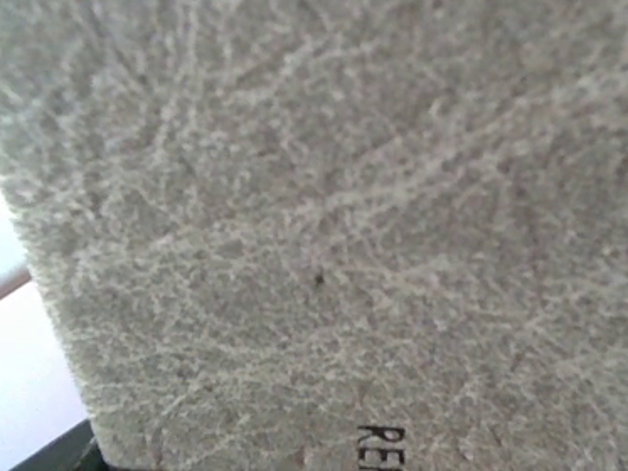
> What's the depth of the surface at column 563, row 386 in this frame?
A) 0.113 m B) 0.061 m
B
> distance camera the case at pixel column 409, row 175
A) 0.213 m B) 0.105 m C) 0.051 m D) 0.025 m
C
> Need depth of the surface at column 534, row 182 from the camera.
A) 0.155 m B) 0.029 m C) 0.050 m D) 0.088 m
C
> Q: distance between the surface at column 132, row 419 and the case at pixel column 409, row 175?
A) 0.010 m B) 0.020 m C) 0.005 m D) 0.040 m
D
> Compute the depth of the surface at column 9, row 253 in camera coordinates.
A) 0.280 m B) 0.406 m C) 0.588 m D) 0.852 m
A
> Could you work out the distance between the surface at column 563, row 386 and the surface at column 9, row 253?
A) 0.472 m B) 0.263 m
B
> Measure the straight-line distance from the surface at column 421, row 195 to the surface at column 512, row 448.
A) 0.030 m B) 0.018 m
A
